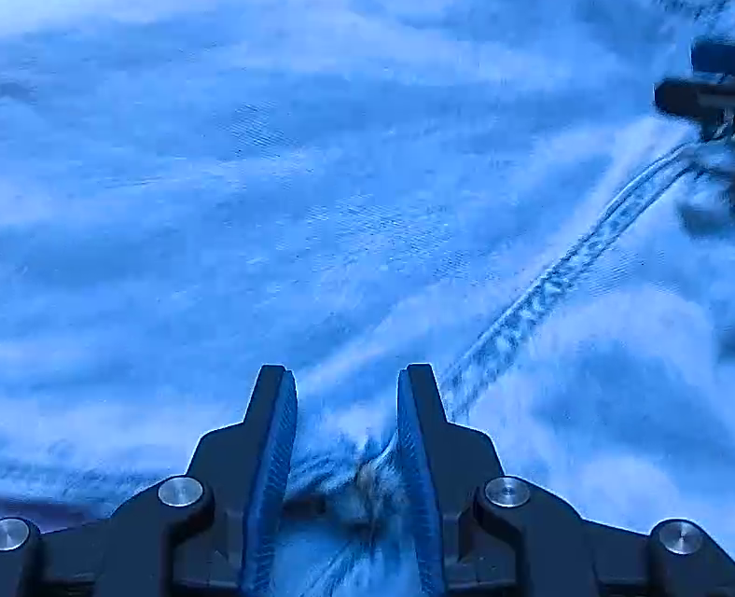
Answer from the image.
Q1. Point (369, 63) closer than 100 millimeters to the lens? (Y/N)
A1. N

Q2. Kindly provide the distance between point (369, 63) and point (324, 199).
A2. 51 millimeters

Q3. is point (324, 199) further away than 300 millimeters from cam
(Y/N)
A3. N

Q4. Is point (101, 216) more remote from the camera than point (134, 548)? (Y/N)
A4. Y

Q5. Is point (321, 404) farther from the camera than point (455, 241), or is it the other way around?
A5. Point (455, 241)

